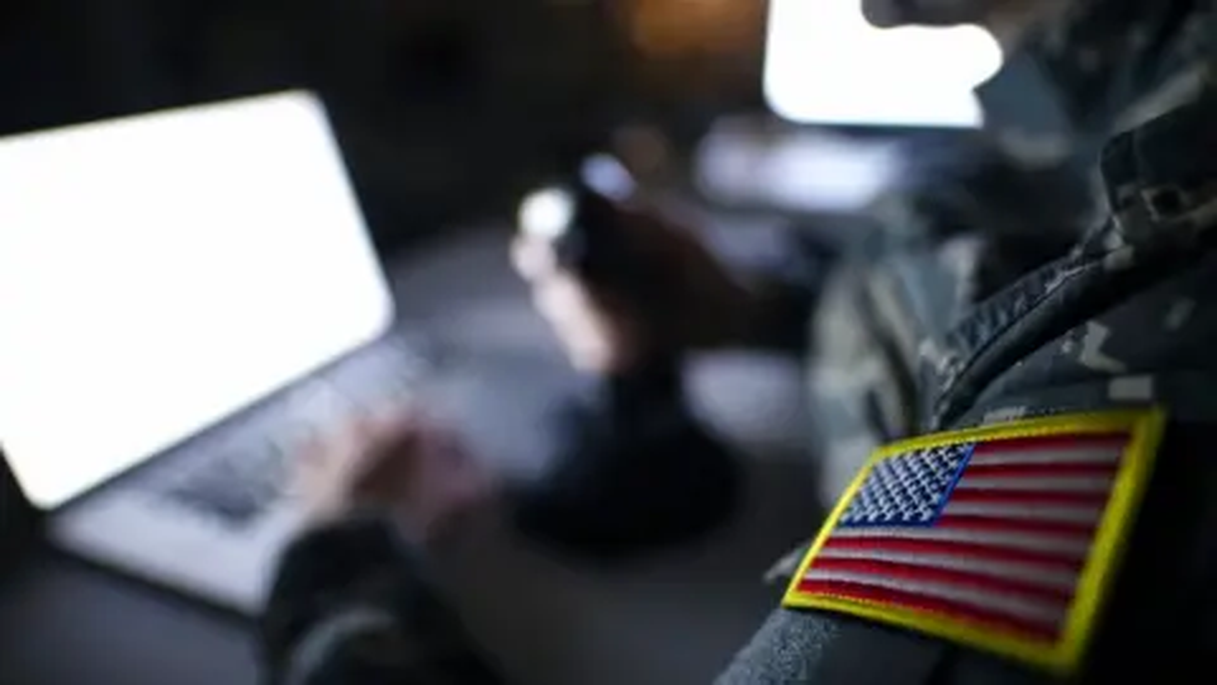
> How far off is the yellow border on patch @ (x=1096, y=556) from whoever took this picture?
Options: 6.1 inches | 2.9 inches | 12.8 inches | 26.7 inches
12.8 inches
